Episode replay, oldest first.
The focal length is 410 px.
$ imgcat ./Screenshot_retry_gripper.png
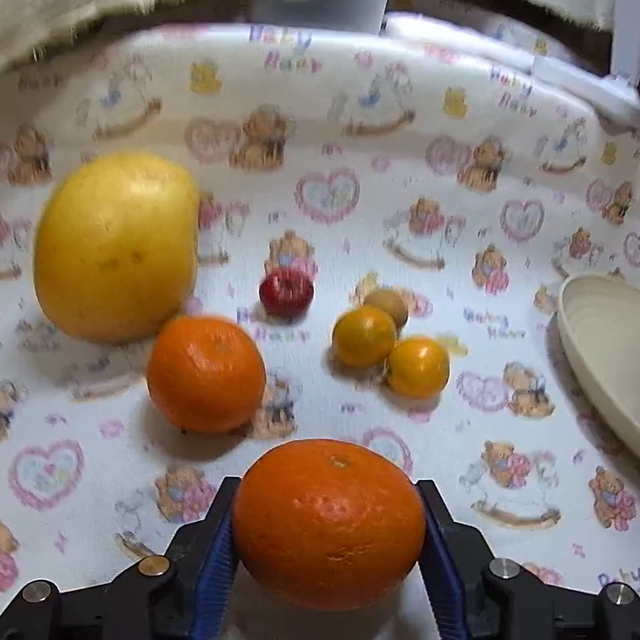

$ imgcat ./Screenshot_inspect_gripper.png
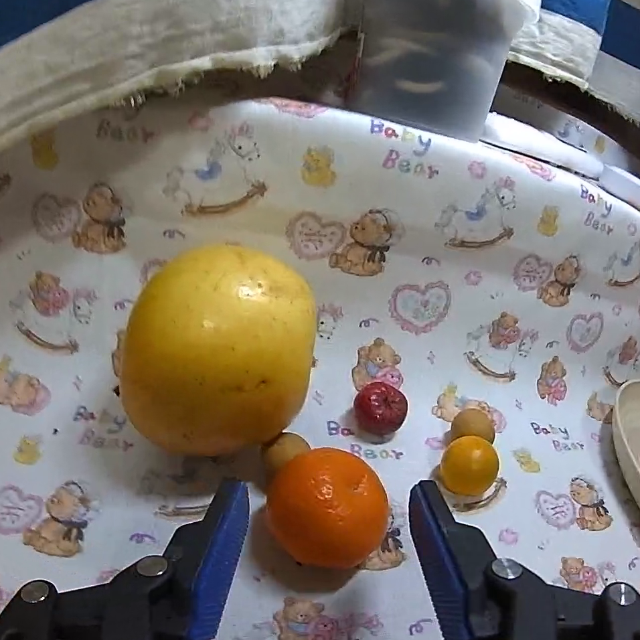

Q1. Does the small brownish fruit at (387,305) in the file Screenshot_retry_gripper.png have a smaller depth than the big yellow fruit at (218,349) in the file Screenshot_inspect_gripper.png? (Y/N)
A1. N

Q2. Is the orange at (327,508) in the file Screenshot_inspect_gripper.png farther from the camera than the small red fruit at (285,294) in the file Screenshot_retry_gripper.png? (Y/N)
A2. N

